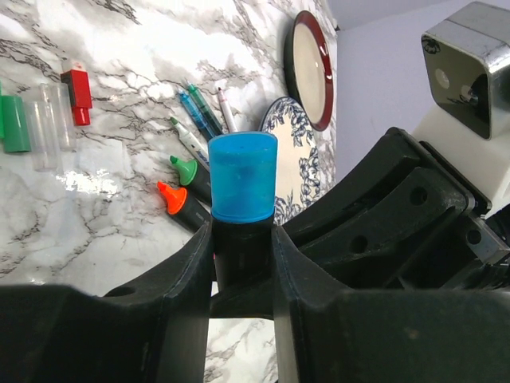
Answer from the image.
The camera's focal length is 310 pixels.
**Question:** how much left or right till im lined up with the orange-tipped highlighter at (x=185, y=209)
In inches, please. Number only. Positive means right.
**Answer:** -2

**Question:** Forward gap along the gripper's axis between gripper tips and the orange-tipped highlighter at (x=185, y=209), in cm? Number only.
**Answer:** 8

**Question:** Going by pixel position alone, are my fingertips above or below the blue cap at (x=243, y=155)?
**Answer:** below

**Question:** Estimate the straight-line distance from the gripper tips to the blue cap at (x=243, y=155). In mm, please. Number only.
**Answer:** 45

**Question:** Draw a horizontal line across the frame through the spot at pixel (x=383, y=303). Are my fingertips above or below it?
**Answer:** above

